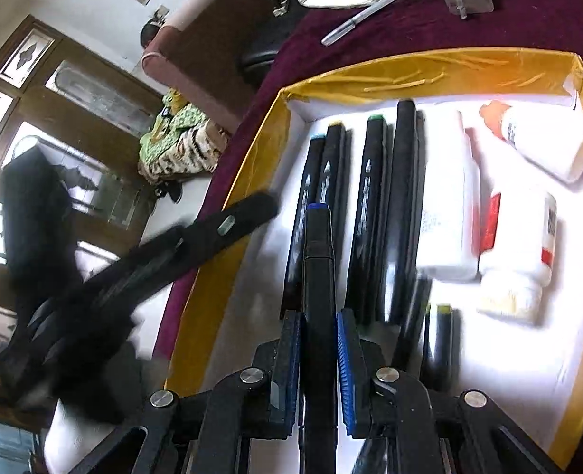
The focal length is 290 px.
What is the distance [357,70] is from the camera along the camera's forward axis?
17.5 cm

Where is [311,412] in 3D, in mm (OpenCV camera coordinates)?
(6, 62, 89)

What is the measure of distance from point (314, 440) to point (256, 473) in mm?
116

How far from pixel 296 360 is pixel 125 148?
119.83 inches

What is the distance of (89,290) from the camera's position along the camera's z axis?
0.259 ft

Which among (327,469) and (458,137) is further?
(458,137)

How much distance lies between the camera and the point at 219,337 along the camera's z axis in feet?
0.702

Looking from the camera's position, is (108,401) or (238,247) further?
(238,247)

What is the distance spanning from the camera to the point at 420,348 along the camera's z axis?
122 mm

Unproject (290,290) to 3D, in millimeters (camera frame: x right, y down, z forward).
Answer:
(-1, 31, 171)

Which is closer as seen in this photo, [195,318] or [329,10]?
[195,318]

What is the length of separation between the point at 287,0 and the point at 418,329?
1.605m

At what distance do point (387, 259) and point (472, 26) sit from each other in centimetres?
22.3

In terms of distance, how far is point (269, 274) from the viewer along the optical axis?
0.684 ft

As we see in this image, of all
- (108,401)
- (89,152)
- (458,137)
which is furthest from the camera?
(89,152)

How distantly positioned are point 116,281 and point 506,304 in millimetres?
139

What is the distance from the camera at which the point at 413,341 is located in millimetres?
125

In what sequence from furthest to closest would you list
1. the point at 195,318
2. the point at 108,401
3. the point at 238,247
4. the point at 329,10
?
the point at 329,10 > the point at 238,247 > the point at 195,318 > the point at 108,401

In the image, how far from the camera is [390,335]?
13.6 cm

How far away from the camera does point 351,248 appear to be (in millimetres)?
159

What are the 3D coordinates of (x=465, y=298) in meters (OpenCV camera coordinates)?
(0.082, 0.029, 0.118)

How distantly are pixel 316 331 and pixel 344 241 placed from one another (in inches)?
3.19

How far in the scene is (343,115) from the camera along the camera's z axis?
0.217 m
